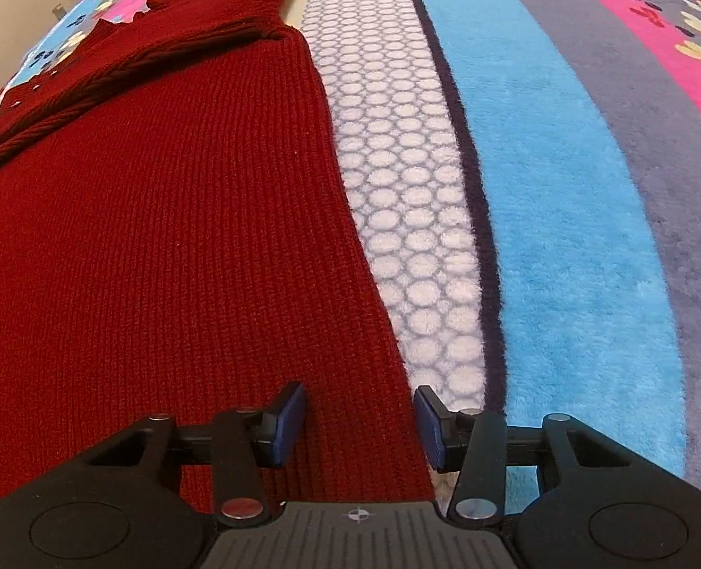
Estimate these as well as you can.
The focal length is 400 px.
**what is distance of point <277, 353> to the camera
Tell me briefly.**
The scene depth at point <277, 353> is 15.2 centimeters.

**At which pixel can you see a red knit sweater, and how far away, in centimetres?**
<162, 241>, 19.8 centimeters

